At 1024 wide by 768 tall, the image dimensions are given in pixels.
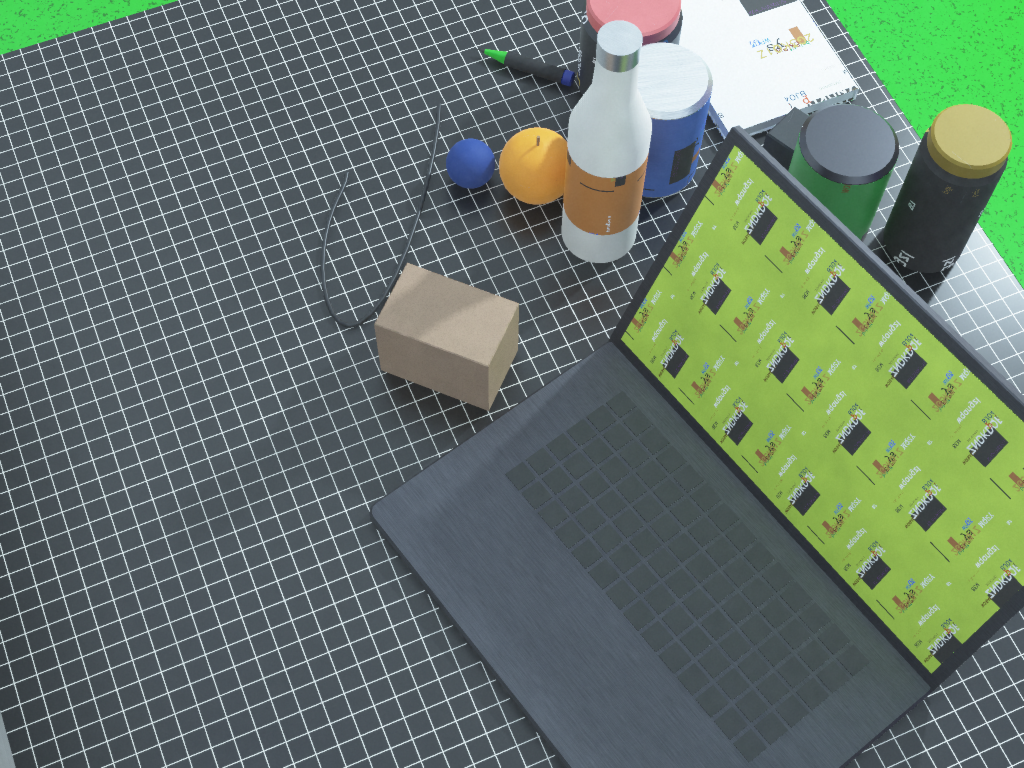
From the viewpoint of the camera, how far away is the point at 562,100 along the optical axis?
1230 millimetres

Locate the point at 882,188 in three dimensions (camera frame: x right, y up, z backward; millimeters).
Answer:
(277, 146, -1088)

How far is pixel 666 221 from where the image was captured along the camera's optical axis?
1175mm

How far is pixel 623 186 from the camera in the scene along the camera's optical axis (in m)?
1.067

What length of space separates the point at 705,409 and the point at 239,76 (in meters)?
0.499

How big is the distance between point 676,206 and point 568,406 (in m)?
0.209

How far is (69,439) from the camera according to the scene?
3.546 feet

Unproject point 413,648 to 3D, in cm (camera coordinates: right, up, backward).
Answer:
(-6.8, -18.3, -100.9)

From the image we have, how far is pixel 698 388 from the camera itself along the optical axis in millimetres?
1058

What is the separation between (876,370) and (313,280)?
1.469 feet

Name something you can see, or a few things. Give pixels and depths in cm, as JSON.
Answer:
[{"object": "can", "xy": [673, 114], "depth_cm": 108.9}]

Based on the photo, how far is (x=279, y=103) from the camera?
122.6 centimetres

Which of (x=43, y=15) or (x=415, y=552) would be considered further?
(x=43, y=15)

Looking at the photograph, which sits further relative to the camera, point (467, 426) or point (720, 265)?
point (467, 426)

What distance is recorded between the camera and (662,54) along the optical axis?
1113 mm

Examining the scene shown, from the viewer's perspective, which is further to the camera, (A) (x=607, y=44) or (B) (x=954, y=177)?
(B) (x=954, y=177)

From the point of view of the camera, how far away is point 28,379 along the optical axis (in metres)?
1.104

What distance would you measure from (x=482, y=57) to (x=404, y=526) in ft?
1.444
